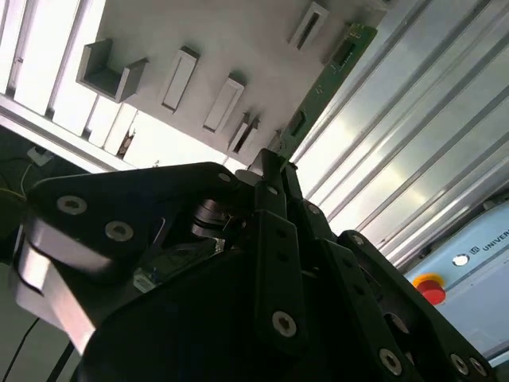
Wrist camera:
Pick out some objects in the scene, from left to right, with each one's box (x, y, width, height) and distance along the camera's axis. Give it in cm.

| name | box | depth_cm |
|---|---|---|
| gray U-shaped bracket | [76, 39, 72, 64] | 27.1 |
| gray metal plate | [98, 0, 285, 164] | 26.9 |
| gray rectangular slot | [161, 47, 38, 65] | 27.3 |
| gray rectangular slot | [204, 77, 40, 56] | 28.4 |
| gray rectangular slot | [228, 113, 22, 40] | 29.7 |
| gray rectangular slot | [234, 117, 26, 37] | 29.4 |
| gray rectangular slot | [289, 2, 40, 48] | 24.4 |

